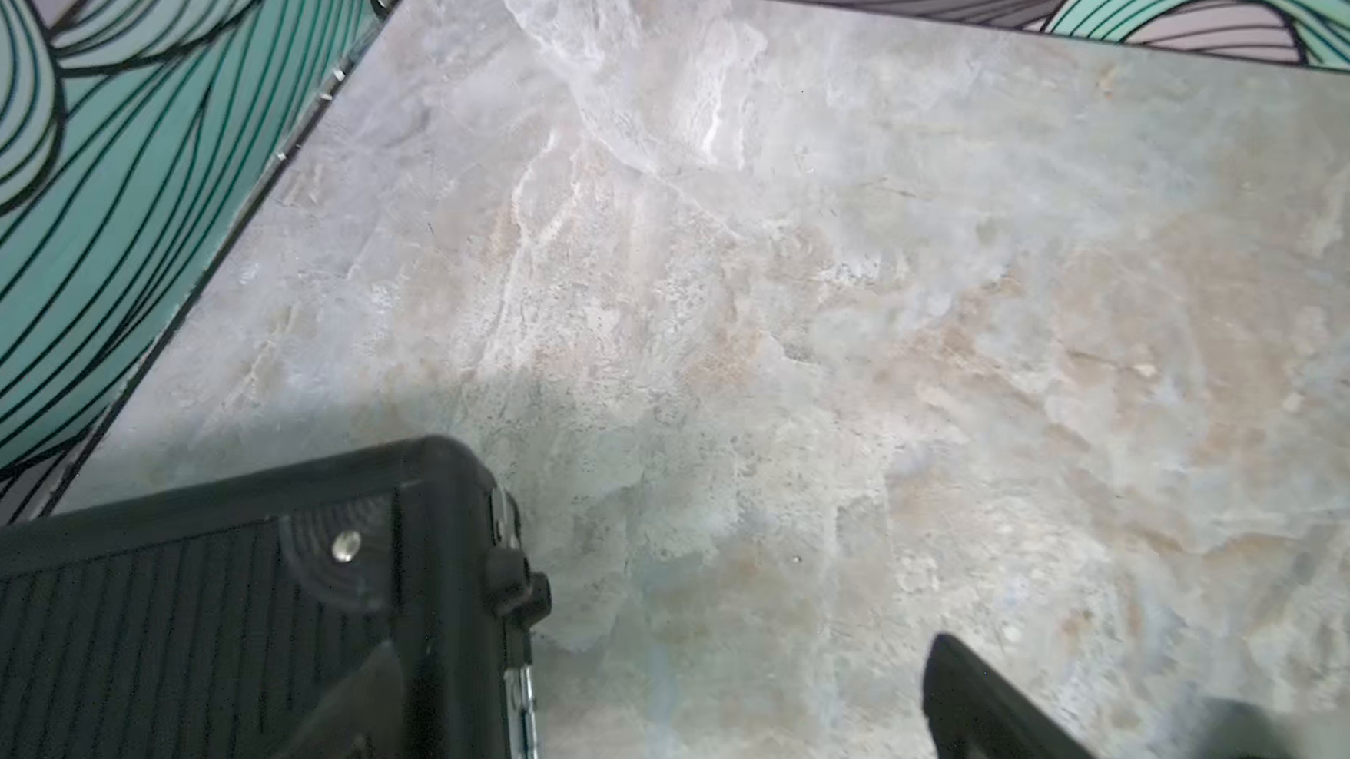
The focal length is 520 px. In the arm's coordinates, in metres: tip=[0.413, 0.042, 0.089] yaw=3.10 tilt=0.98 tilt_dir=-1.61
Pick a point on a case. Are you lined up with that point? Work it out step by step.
Case: at (170, 609)
Going straight down, the gripper lands at: (660, 661)
Error right in the picture ≈ -0.113 m
Error up in the picture ≈ 0.009 m
Picture right, in the arm's axes = (cos(yaw), sin(yaw)) = (cos(3.10), sin(3.10)) = (-0.999, 0.042)
Picture up, in the arm's axes = (-sin(yaw), cos(yaw)) = (-0.042, -0.999)
Move = error right * picture right + error up * picture up = -0.113 * (-0.999, 0.042) + 0.009 * (-0.042, -0.999) = (0.113, -0.014) m
New position = tip + move = (0.413, 0.042) + (0.113, -0.014) = (0.526, 0.028) m
Length of the move = sqrt(0.113^2 + (-0.014)^2) = 0.114 m
Lined up (within 0.02 m)? 0.114 >= 0.02, so no
